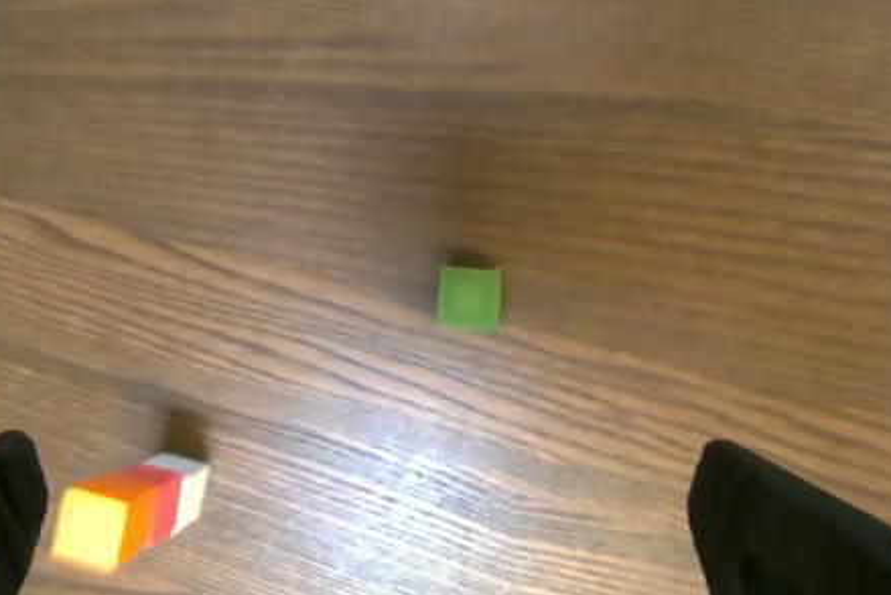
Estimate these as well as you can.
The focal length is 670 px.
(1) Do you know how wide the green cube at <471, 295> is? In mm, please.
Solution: About 27mm across.
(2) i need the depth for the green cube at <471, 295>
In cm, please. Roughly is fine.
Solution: That's 29cm.
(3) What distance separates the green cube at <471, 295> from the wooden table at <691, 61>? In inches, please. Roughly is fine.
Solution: approx 6in
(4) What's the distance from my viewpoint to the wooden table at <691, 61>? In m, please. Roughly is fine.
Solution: 0.31m or so.
